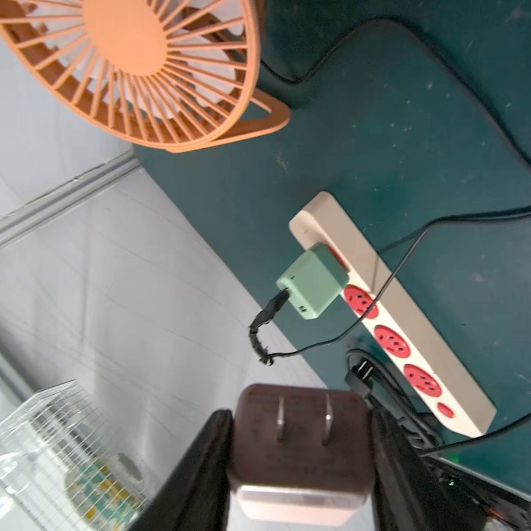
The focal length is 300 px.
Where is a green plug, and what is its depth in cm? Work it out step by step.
Location: (315, 279)
Endpoints: (291, 304), (337, 258)
Size in the image = √((337 − 291)² + (304 − 258)²) = 65 px
Physical size ≈ 5.0 cm
Depth = focal length × physical size ÷ size in the image = 300 × 5.0 ÷ 65 = 23.1 cm
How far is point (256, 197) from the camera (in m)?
0.353
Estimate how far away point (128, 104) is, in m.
0.179
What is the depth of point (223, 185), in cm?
40.2
